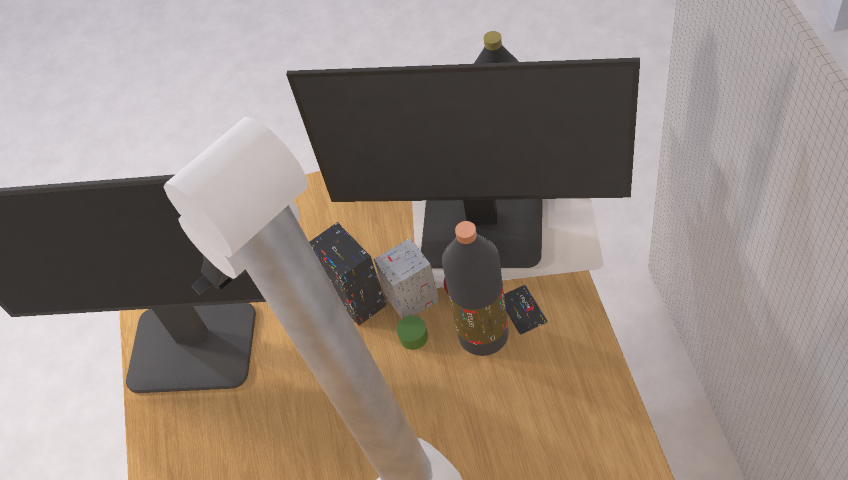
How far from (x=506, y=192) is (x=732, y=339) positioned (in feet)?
2.185

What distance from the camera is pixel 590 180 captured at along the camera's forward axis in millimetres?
1613

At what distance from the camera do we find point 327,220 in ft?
6.006

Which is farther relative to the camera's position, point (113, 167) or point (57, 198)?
point (113, 167)

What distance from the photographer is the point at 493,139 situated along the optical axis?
5.071 ft

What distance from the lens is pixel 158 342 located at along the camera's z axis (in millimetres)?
1712

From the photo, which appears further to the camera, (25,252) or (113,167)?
(113,167)

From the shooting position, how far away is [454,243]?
142.1cm

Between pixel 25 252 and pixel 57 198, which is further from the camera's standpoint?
pixel 25 252

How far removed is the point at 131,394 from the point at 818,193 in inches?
46.28

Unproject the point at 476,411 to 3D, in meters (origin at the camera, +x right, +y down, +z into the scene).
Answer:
(0.086, 0.281, 1.564)

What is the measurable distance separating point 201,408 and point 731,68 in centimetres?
106.9

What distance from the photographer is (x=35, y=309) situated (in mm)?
1593

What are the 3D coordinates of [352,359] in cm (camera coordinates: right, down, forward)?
(-8.2, 13.6, 108.8)

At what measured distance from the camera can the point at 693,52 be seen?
5.780 feet

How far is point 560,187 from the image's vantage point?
1.635 m

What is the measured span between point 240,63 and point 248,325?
5.520ft
